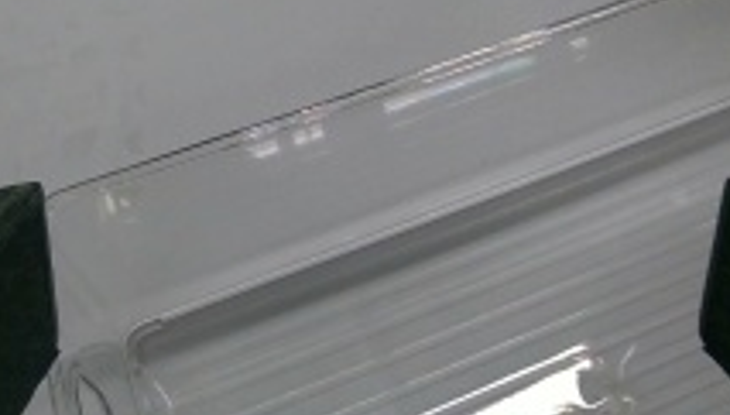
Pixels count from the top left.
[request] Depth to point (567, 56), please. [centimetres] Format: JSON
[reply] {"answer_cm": 29.0}
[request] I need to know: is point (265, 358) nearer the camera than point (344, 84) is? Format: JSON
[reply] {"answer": true}
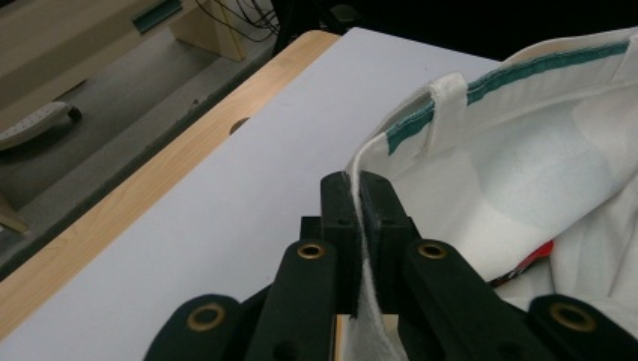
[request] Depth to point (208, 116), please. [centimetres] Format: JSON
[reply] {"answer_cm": 49.6}
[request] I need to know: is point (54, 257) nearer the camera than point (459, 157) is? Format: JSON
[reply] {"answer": false}
